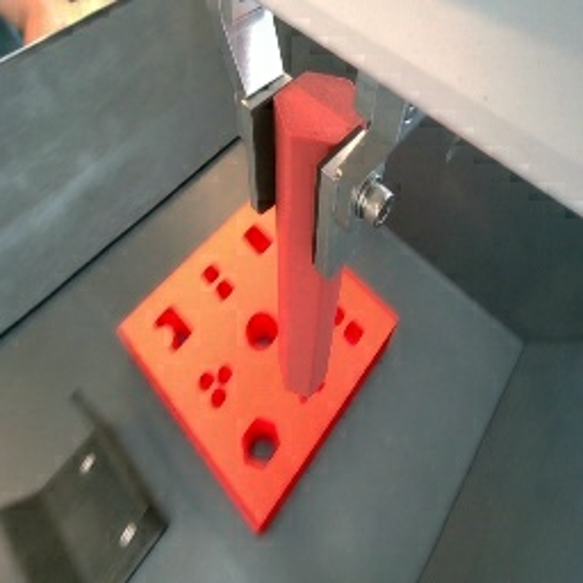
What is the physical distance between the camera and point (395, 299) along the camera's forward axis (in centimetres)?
48.4

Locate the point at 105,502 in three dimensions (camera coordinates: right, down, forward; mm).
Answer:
(-186, 164, 365)

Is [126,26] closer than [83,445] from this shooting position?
No

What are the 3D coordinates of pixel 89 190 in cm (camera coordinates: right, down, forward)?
(-27.4, -10.7, 49.6)

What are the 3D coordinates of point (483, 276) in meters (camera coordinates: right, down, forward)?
(0.257, -0.014, 0.456)

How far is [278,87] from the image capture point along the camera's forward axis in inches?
5.46

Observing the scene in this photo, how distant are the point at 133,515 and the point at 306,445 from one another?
0.610ft

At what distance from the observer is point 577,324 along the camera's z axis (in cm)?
40.0

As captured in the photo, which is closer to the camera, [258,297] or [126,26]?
[258,297]

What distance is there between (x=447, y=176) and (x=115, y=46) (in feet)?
1.57

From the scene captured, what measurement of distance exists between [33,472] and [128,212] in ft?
0.91

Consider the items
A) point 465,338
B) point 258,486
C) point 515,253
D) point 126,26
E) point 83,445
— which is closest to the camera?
point 258,486

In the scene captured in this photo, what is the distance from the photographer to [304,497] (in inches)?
14.83

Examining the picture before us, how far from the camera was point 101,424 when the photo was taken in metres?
0.36

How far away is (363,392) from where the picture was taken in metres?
0.43

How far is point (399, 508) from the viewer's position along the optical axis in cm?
37.4

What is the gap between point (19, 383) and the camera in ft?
1.39

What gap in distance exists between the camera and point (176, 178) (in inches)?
22.01

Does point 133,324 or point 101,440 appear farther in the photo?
point 133,324

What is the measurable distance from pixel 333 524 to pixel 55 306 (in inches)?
16.03

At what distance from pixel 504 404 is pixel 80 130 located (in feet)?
2.00

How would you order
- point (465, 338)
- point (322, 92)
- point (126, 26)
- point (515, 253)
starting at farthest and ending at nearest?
1. point (126, 26)
2. point (465, 338)
3. point (515, 253)
4. point (322, 92)

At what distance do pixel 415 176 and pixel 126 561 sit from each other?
46.6 cm
